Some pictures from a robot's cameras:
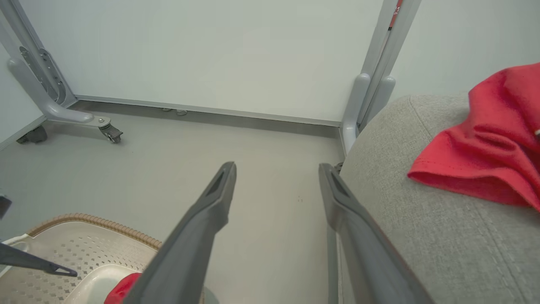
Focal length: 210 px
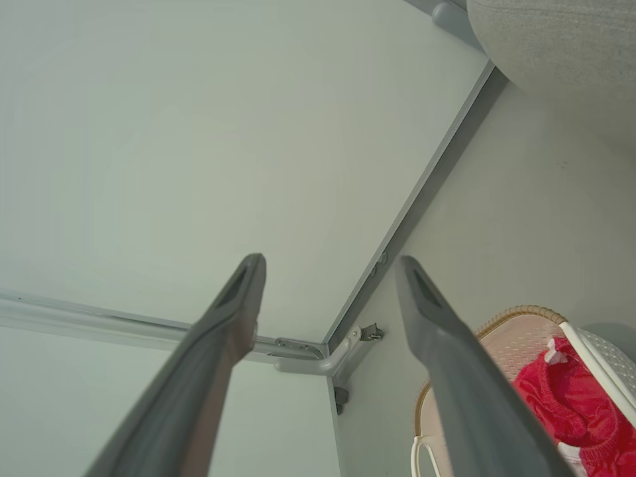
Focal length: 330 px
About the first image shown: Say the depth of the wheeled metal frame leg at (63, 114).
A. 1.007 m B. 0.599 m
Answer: B
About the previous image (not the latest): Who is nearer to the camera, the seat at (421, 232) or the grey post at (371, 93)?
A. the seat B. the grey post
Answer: A
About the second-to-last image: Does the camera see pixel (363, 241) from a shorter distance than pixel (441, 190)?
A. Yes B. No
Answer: A
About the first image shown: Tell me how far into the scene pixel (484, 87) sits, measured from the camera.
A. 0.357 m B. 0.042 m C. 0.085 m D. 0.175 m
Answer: D
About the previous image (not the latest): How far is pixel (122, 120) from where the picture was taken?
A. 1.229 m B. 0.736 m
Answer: B
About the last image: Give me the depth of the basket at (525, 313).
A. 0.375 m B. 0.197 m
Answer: A
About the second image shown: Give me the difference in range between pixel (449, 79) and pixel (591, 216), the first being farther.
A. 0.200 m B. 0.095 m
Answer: A
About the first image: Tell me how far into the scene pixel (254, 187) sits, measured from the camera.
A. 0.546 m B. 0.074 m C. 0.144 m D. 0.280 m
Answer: A
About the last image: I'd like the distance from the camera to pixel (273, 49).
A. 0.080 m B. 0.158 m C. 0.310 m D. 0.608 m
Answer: D
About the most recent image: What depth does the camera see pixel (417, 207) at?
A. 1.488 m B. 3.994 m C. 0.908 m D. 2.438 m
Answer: C
